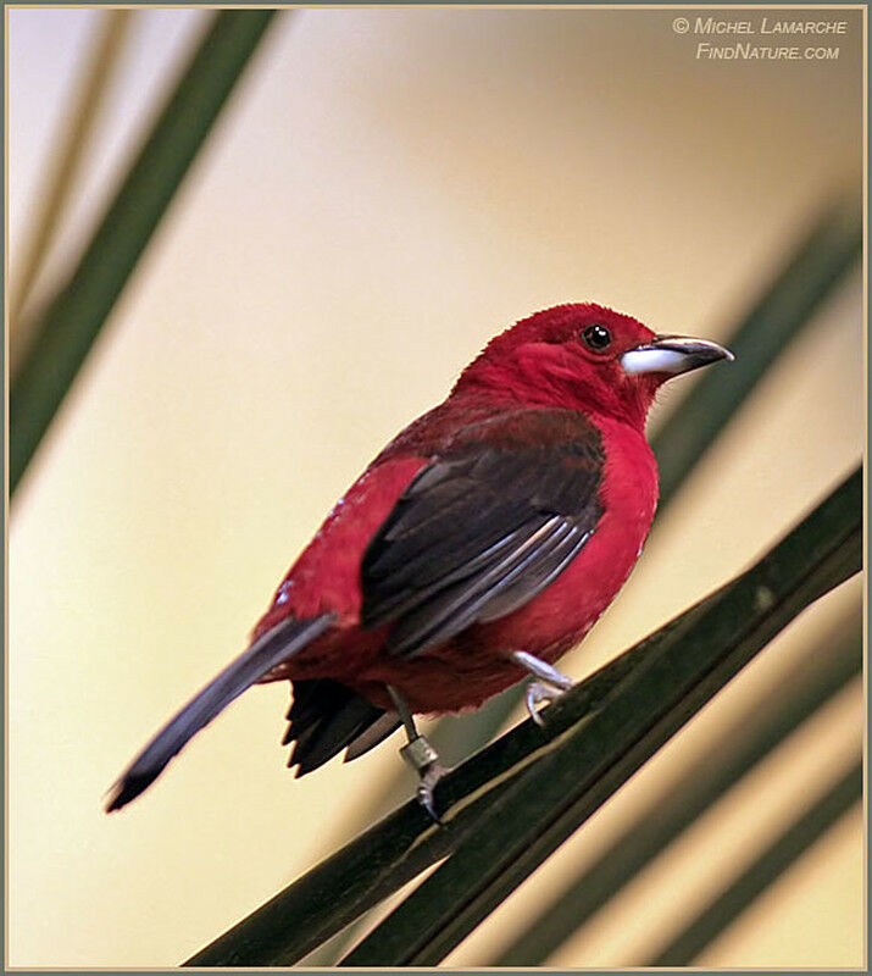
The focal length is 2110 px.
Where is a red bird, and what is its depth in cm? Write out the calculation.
Location: (464, 548)
Endpoints: (117, 807), (673, 338)
Apparent size = √((673 − 117)² + (807 − 338)²) = 727 px
True size ≈ 15.2 cm
Distance = focal length × true size ÷ apparent size = 2110 × 15.2 ÷ 727 = 44.1 cm
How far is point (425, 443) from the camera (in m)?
0.457
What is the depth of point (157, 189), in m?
0.368
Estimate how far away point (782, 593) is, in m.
0.298
